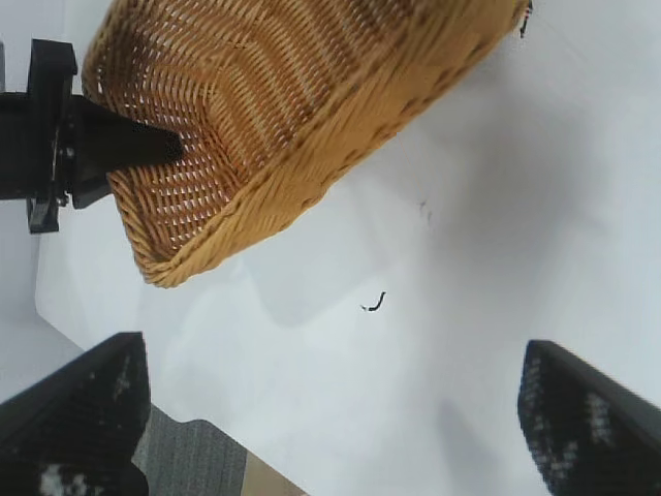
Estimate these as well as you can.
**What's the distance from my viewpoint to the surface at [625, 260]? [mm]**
about 274 millimeters

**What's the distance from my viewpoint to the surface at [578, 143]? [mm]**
about 286 millimeters

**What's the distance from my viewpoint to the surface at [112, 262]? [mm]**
about 609 millimeters

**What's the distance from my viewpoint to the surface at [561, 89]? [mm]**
about 291 millimeters

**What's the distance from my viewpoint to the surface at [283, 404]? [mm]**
about 436 millimeters

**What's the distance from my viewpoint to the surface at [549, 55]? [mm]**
about 294 millimeters

